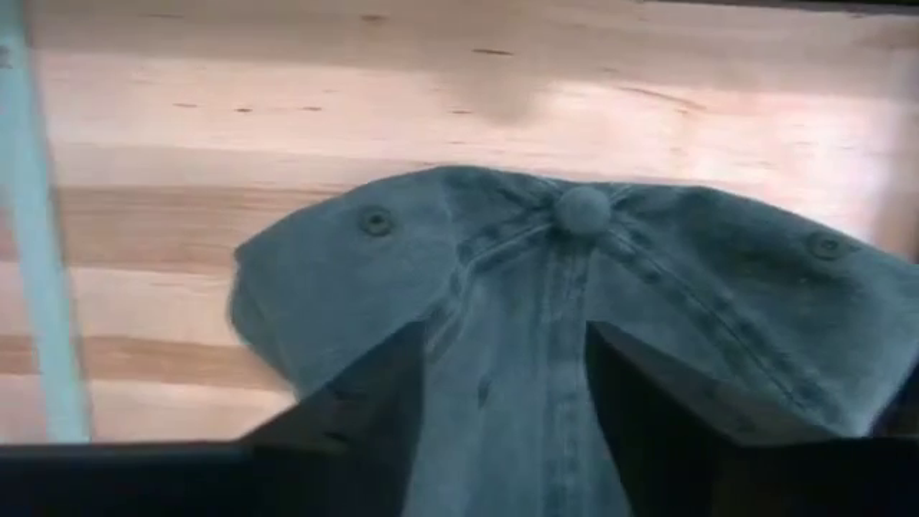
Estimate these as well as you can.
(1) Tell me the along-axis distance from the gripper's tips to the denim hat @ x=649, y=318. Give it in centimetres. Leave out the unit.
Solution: 2.9
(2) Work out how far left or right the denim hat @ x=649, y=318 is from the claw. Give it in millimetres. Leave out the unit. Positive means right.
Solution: 44
